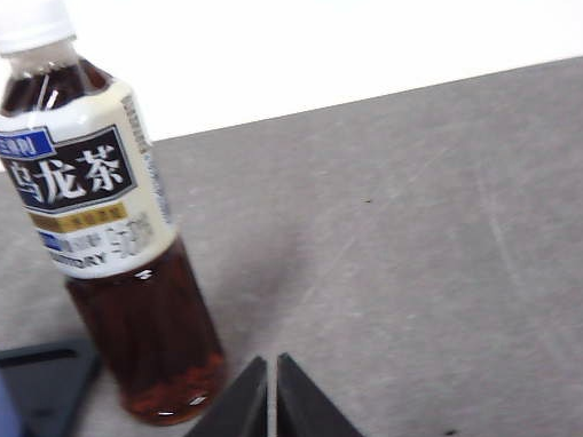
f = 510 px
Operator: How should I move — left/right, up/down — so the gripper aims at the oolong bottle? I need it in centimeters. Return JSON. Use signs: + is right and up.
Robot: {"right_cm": -7.0, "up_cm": 0.0}
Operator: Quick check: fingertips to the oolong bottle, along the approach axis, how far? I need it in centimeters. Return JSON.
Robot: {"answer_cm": 11.5}
